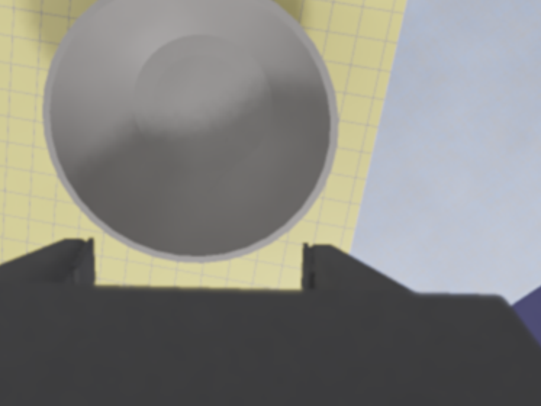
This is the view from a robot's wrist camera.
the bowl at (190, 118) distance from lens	11 inches
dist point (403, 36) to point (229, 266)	5 inches
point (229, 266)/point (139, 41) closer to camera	point (139, 41)
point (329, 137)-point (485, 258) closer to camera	point (329, 137)
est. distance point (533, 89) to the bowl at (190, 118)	6 inches
